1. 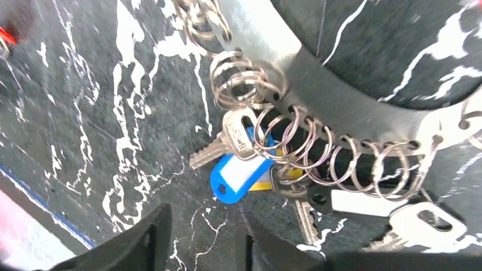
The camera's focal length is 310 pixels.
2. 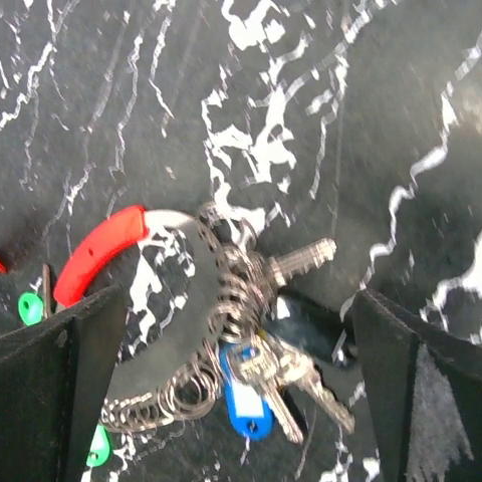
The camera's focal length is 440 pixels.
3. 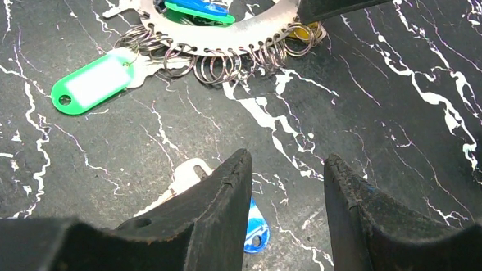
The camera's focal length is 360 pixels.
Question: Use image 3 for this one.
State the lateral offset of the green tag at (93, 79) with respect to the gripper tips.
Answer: left by 11.5cm

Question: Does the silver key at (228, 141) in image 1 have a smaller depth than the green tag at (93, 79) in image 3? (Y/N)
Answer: Y

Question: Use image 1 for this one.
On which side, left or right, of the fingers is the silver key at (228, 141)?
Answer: right

